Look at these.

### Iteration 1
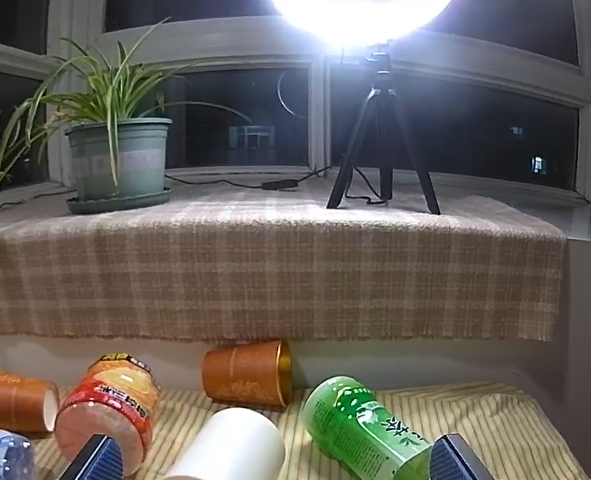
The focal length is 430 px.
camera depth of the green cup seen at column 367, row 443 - 30 cm.
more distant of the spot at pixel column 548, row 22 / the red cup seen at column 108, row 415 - The spot at pixel column 548, row 22.
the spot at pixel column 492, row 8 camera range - 112 cm.

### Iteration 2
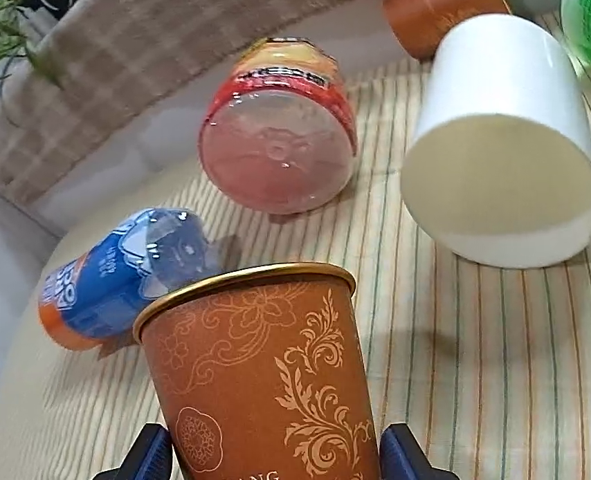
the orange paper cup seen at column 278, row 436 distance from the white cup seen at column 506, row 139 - 11 cm.
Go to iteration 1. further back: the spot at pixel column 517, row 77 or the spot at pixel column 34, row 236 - The spot at pixel column 517, row 77.
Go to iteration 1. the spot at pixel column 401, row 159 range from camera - 121 cm.
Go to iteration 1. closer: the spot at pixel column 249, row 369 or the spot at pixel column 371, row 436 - The spot at pixel column 371, row 436.
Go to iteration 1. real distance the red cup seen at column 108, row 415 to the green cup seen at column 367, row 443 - 21 cm.
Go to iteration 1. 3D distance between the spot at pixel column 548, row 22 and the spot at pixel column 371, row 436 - 146 cm.
